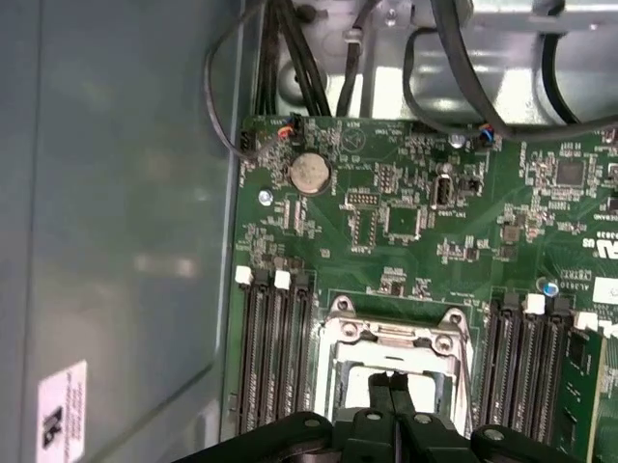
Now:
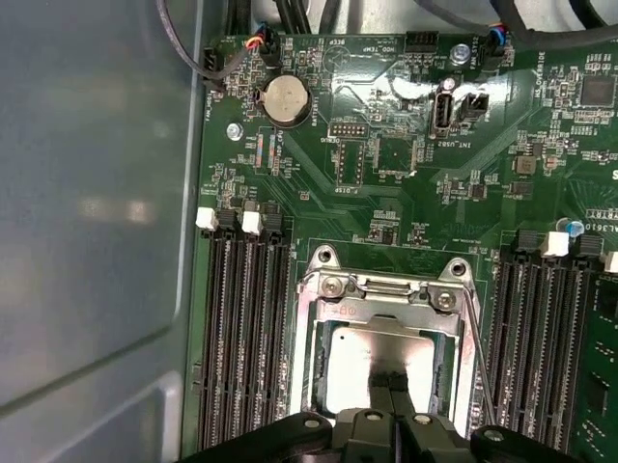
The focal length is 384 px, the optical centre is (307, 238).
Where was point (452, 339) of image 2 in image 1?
[450, 377]
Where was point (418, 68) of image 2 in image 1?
[422, 149]
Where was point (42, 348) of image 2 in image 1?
[131, 398]
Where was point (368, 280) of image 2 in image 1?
[379, 326]
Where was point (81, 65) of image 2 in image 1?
[157, 175]
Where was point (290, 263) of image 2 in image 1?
[313, 310]
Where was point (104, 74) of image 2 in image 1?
[171, 176]
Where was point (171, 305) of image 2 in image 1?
[212, 344]
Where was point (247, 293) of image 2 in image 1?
[276, 335]
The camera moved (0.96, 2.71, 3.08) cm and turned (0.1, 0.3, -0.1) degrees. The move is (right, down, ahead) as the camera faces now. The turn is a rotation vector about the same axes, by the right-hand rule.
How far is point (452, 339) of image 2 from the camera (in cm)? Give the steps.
Match in image 1: (450, 377)
Lens distortion: small
With the camera's turn undone = (450, 377) rotated by (-0.1, -0.3, 0.1) degrees = (448, 378)
Parallax in y = 378 − 339 = 39 px
Pixels from centre = 378 − 238 = 140 px
Depth = (focal length × move down − pixels from centre × move ahead) ÷ parallax = (384 × 2.71 − 140 × 3.08) ÷ 39 = (1040.64 − 431.2) ÷ 39 = 609.44 ÷ 39 = 15.6 cm
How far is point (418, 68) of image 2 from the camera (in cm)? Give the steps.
Match in image 1: (422, 149)
Lens distortion: small
With the camera's turn undone = (422, 149) rotated by (-0.1, -0.3, 0.1) degrees = (420, 150)
Parallax in y = 150 − 68 = 82 px
Pixels from centre = 150 − 238 = -88 px
Depth = (focal length × move down − pixels from centre × move ahead) ÷ parallax = (384 × 2.71 − (-88) × 3.08) ÷ 82 = (1040.64 − (-271.04)) ÷ 82 = 1311.68 ÷ 82 = 16.0 cm
